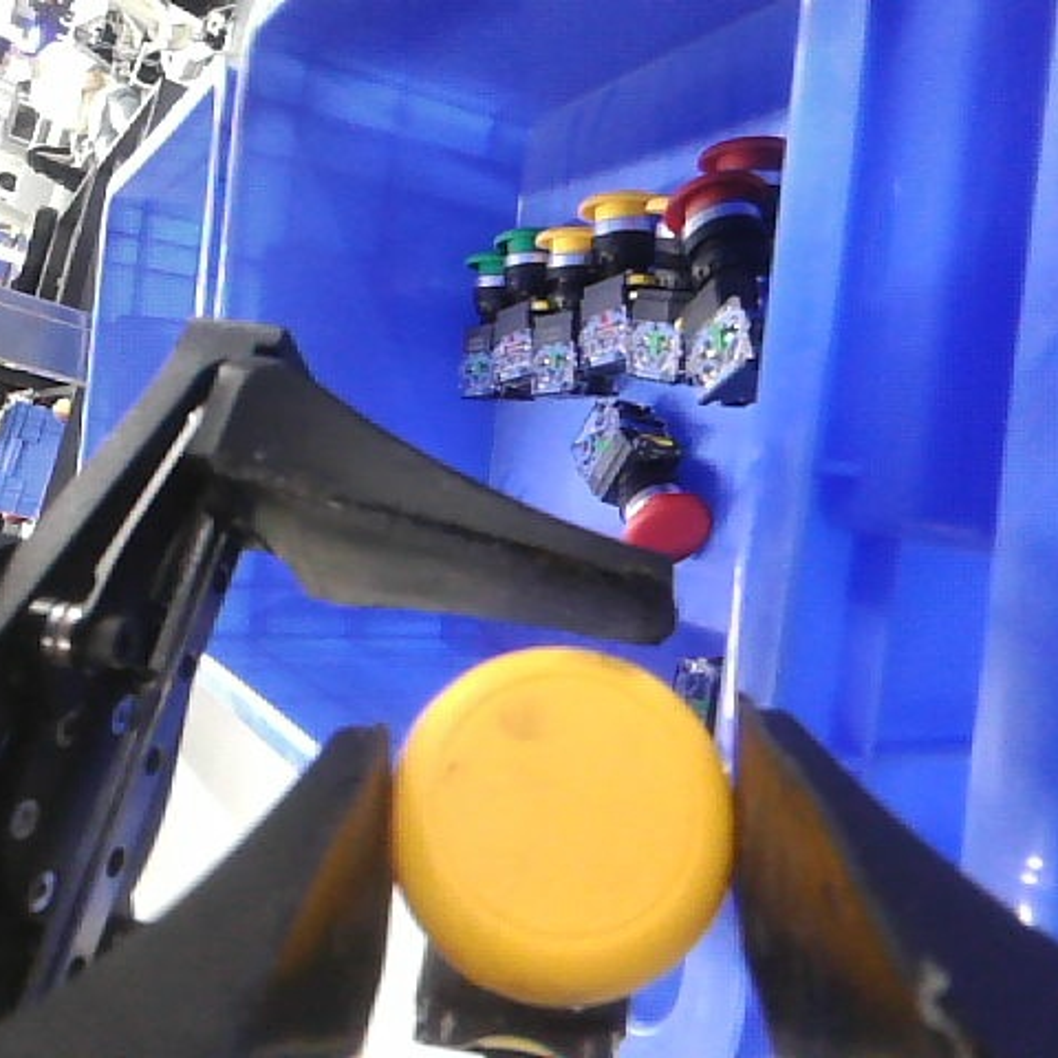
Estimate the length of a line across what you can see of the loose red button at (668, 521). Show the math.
True span ~ 3.4 cm
Edge pixels: (629, 506), (708, 537)
Span in the image = sqrt((708 - 629)**2 + (537 - 506)**2) = 85 px
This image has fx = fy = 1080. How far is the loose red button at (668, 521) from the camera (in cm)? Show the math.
Depth = focal length * true span / span in the image = 1080 * 3.4 / 85 = 43.2 cm
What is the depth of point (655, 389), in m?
0.483
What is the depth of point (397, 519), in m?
0.169
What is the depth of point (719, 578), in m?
0.438
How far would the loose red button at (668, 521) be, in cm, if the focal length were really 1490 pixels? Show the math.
Depth = focal length * true span / span in the image = 1490 * 3.4 / 85 = 59.6 cm
